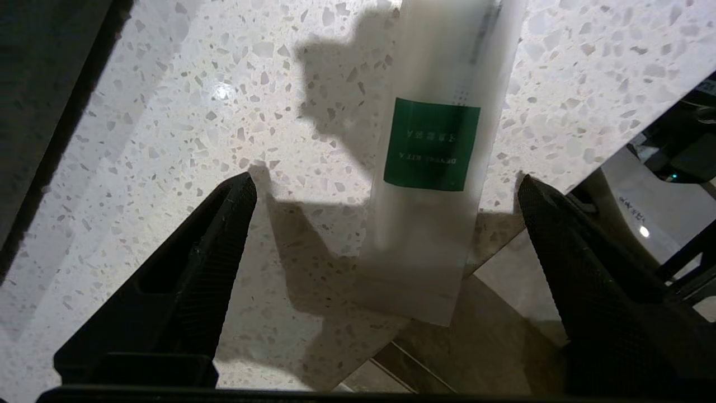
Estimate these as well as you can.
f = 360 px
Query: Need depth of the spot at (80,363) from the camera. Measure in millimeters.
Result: About 62 mm.
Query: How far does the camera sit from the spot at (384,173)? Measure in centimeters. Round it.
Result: Roughly 13 cm from the viewpoint.
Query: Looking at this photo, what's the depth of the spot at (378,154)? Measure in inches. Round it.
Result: It's roughly 5 in from the lens.
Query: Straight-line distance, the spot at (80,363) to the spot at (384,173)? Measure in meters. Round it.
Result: About 0.10 m apart.
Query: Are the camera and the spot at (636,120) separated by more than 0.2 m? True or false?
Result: false
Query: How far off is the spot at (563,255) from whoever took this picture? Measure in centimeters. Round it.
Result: Roughly 10 cm from the viewpoint.
